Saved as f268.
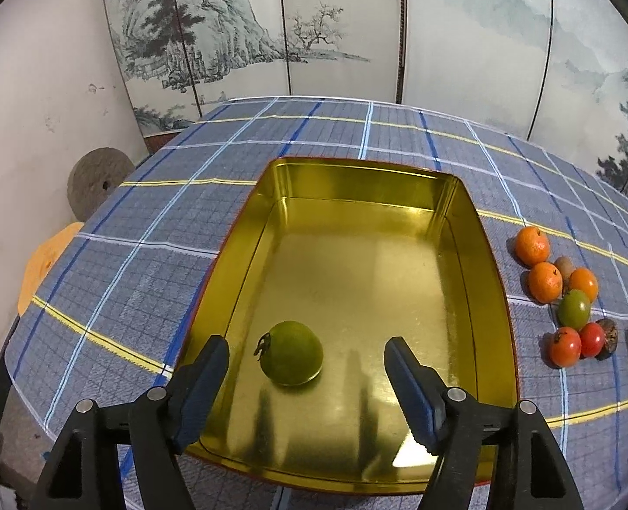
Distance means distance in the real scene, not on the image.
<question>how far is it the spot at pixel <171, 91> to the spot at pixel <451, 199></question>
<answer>about 1440 mm</answer>
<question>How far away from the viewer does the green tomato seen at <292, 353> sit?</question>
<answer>about 134 mm</answer>
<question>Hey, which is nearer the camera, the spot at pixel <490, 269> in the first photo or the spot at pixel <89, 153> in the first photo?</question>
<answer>the spot at pixel <490, 269> in the first photo</answer>
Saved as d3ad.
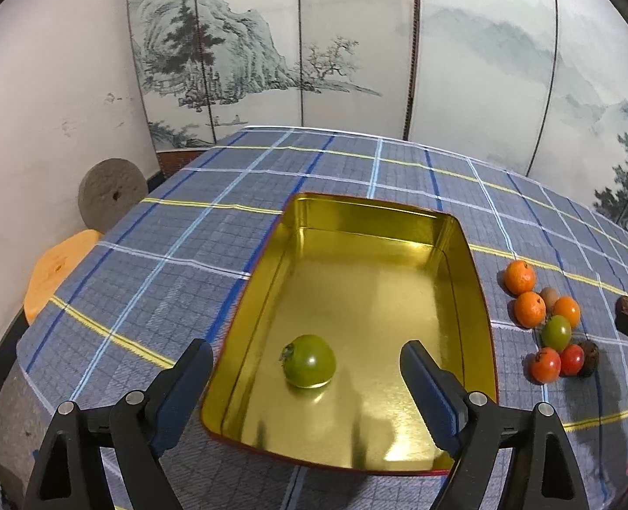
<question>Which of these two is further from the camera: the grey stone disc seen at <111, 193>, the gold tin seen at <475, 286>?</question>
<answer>the grey stone disc</answer>
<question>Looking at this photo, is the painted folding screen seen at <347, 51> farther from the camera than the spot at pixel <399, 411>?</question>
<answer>yes</answer>
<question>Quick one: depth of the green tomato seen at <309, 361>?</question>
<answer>about 161 mm</answer>
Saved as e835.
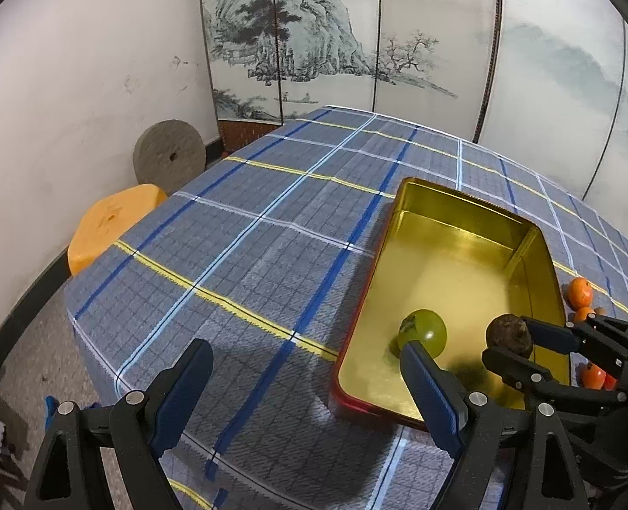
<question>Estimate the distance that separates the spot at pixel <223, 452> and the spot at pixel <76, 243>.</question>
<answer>about 693 mm</answer>
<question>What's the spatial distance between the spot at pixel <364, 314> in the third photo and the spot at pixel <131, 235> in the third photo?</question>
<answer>about 283 mm</answer>
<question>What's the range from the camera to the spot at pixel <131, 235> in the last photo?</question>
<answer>about 276 mm</answer>
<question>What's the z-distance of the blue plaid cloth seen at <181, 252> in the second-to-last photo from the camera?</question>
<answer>about 282 mm</answer>
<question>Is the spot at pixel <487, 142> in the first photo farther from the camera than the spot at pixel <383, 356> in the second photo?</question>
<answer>yes</answer>
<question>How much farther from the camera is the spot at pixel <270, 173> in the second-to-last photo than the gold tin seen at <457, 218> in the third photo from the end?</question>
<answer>193 mm</answer>
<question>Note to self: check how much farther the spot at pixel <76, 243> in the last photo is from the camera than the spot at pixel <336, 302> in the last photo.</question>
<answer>about 278 mm</answer>
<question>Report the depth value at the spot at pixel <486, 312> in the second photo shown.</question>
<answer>about 169 mm</answer>
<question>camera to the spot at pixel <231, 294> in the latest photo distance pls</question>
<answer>about 221 mm</answer>
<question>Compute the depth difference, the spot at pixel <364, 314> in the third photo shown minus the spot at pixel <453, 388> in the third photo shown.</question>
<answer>about 133 mm</answer>
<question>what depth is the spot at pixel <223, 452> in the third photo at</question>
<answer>about 130 mm</answer>
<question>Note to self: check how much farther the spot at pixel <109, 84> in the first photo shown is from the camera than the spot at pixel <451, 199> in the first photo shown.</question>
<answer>about 726 mm</answer>
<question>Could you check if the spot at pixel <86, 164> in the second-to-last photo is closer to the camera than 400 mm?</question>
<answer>no</answer>
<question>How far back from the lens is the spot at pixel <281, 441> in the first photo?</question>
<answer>about 127 mm</answer>
